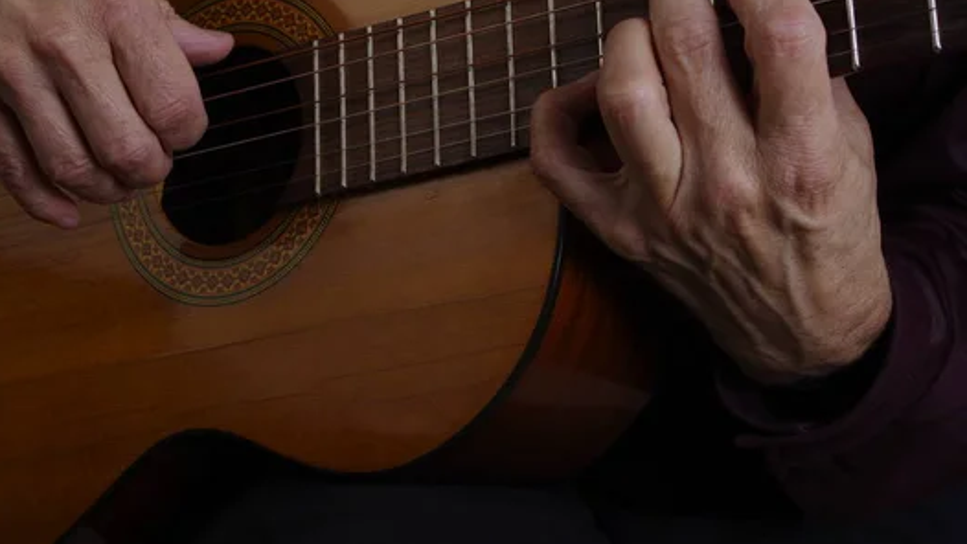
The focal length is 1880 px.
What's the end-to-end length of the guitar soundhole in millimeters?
roughly 85 millimetres
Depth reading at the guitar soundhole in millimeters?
roughly 811 millimetres
